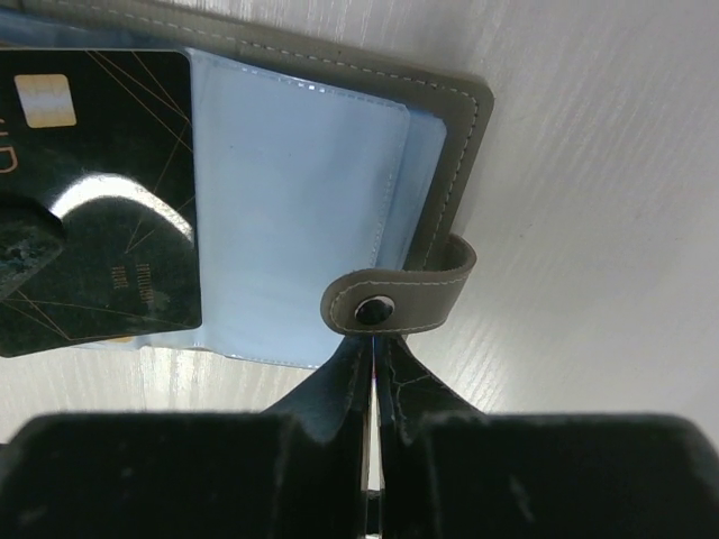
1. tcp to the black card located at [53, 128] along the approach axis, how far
0.7cm
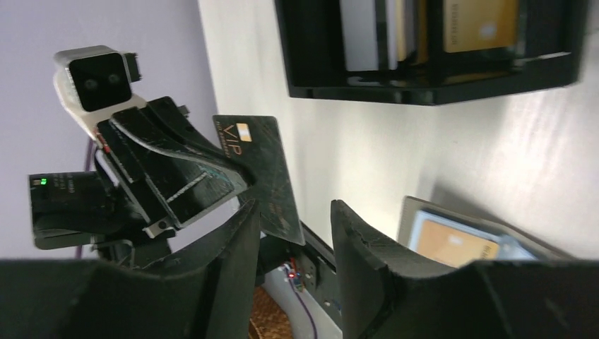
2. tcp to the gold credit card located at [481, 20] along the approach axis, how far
11.0cm
